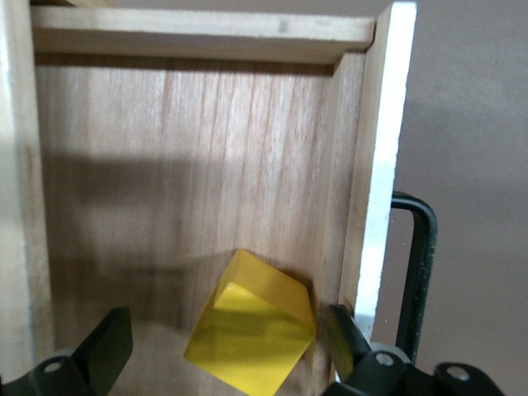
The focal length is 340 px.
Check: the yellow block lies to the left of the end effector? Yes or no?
No

